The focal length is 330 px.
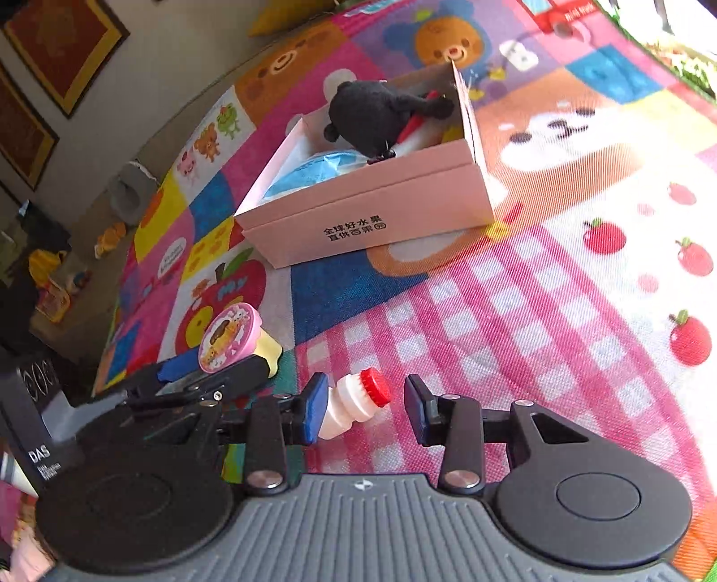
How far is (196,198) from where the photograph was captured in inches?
19.96

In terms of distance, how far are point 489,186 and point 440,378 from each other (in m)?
0.160

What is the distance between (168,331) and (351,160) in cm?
29.0

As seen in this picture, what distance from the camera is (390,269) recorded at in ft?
0.783

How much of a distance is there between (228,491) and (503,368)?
142mm

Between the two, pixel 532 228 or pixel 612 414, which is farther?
pixel 532 228

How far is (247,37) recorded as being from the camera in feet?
2.991

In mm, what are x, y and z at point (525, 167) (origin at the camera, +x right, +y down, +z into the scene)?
(131, -108, 233)

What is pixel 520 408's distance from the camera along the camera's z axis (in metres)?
0.084

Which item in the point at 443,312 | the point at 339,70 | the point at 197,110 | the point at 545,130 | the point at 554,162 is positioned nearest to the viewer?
the point at 443,312

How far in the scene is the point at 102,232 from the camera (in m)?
1.476

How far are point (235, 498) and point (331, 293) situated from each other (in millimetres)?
207

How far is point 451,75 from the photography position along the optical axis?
11.19 inches

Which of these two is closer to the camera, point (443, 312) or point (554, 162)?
point (443, 312)

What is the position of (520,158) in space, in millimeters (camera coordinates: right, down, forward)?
(132, -120, 242)

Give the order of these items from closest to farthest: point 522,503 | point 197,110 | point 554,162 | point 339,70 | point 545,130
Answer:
1. point 522,503
2. point 554,162
3. point 545,130
4. point 339,70
5. point 197,110

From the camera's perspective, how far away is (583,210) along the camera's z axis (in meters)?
0.185

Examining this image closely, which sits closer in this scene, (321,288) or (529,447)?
(529,447)

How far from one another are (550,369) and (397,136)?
0.782 feet

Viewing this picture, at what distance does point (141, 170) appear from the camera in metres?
1.142

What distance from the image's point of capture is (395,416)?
0.171 m

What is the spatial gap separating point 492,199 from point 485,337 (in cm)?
11.6

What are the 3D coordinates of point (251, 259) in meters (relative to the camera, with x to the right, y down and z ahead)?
(-0.122, -0.044, 0.346)
